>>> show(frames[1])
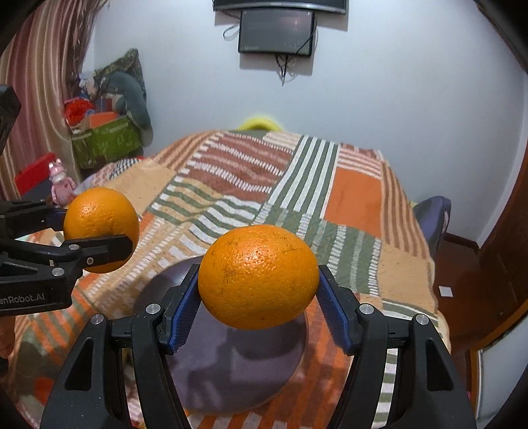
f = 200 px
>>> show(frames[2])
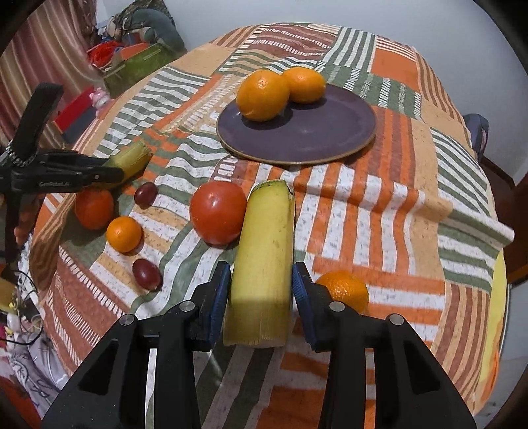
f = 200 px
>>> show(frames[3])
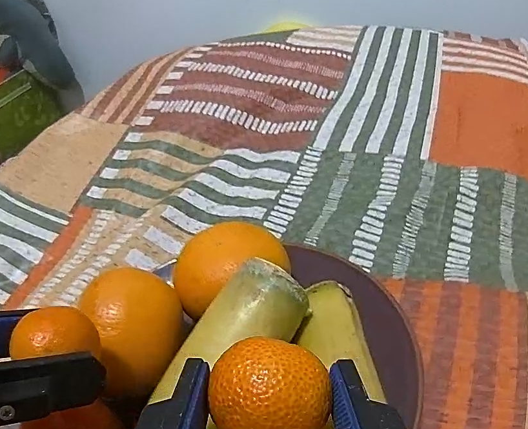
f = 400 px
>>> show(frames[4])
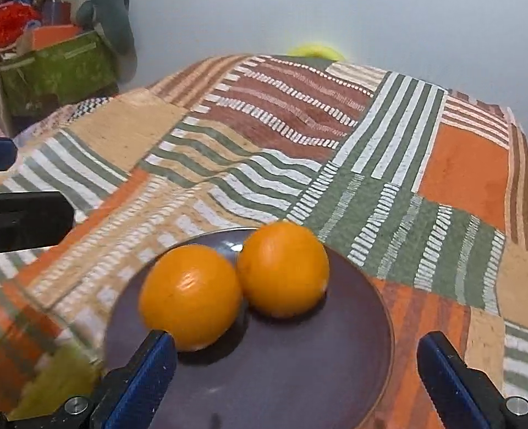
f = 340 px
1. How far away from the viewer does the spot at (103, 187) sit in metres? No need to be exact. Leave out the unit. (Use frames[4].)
0.36
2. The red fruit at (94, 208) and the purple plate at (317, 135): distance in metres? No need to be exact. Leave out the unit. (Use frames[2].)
0.25
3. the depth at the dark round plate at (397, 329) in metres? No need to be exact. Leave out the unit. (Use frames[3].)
0.18
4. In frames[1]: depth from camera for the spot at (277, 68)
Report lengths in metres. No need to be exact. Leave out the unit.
0.91
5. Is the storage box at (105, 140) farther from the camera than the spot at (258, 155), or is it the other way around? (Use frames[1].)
storage box at (105, 140)
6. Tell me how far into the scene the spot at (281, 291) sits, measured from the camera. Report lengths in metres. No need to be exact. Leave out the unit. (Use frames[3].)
0.16
